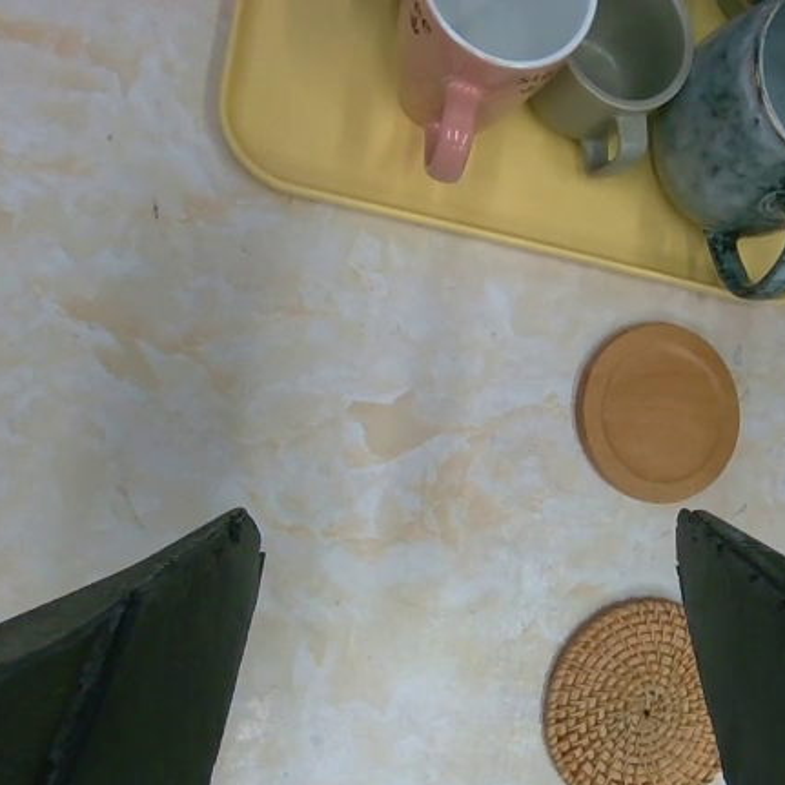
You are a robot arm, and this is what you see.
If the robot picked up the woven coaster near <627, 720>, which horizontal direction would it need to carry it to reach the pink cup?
left
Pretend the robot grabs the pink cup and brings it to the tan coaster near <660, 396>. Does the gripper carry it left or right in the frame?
right
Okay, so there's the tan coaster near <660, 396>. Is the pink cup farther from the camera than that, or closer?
closer
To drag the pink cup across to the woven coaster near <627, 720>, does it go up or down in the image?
down
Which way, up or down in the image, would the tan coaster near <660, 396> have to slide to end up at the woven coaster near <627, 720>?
down
